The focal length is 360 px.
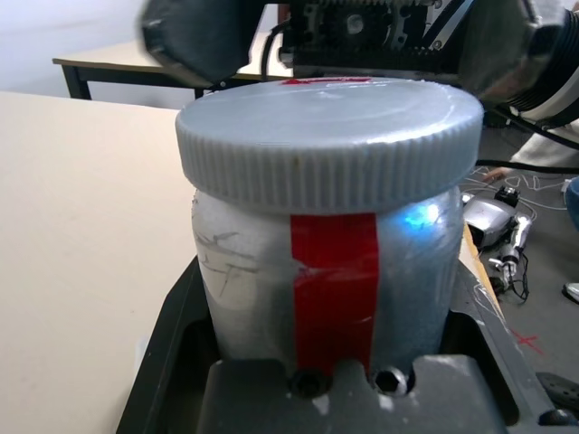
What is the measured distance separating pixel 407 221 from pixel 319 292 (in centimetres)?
2.0

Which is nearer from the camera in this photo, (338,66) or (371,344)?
(371,344)

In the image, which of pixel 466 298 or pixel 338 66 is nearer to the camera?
pixel 466 298

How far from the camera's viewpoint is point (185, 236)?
372mm

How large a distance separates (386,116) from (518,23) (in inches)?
2.23

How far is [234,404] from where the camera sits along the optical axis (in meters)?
0.058

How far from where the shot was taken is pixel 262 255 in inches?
2.55

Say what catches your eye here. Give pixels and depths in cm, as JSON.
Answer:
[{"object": "wide grey plastic cap", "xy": [329, 136], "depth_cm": 5.5}]

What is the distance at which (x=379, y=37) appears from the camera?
145 mm

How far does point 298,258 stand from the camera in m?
0.062

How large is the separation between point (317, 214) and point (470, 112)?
32mm

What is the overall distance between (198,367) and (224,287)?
2.4cm

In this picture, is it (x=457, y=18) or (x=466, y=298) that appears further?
(x=457, y=18)

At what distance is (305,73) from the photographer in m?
0.161

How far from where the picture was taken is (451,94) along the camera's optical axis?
7.4cm

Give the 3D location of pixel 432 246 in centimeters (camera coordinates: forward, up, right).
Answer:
(6.6, -0.5, 2.6)

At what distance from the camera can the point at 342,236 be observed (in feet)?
0.200

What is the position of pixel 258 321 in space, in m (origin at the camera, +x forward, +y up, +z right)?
(0.071, -0.020, -0.006)
